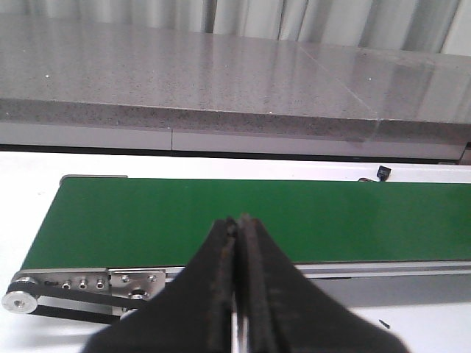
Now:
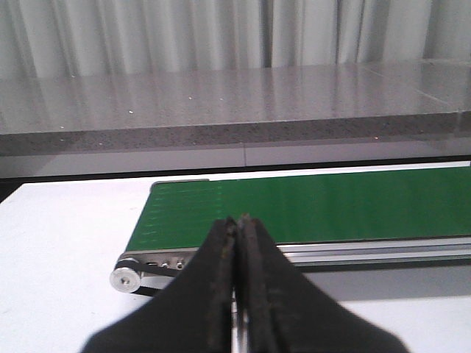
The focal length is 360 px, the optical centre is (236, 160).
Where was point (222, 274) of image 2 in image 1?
on the gripper
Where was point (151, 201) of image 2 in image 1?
[59, 202]
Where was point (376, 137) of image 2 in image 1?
[300, 135]
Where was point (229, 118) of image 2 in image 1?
[158, 100]
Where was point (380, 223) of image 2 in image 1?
[288, 245]
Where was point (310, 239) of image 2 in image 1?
hidden
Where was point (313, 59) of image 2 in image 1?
[256, 30]
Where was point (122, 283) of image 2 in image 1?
[16, 305]
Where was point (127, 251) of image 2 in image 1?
[24, 270]
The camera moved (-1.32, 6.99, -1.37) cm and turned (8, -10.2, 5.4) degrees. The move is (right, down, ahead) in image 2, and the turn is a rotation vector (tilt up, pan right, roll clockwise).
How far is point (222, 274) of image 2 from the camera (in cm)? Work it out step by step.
In image 1: it moves with the camera, so can't triangulate
Depth by eye ≈ 8.3 cm
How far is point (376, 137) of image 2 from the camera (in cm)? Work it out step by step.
In image 1: (300, 135)
Lens distortion: small
With the camera's turn undone = (300, 135) rotated by (-8, 10.2, -5.4) degrees = (369, 176)
Shift in y = 176 - 137 = 39 px
Pixels from centre = 176 - 160 = 16 px
Depth = (focal length * move down - pixels from centre * move ahead) / shift = (360 * 6.99 - 16 * (-1.37)) / 39 = (2516.4 - (-21.92)) / 39 = 2538.32 / 39 = 65.1 cm
